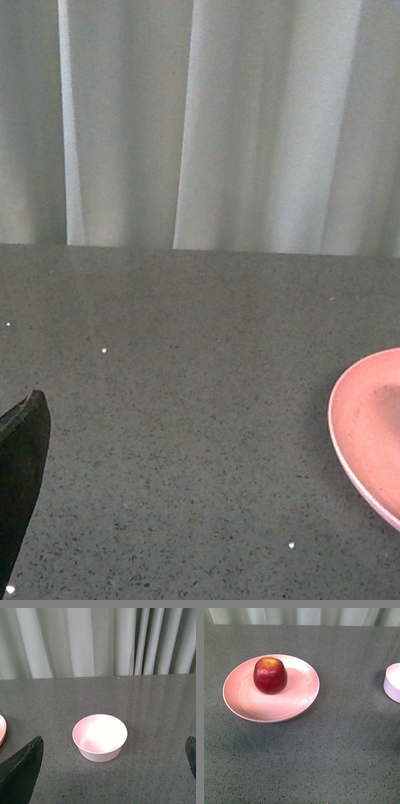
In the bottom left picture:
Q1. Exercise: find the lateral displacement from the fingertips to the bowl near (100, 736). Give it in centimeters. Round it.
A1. For the bowl near (100, 736): 1 centimetre left.

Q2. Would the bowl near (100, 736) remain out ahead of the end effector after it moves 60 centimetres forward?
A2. no

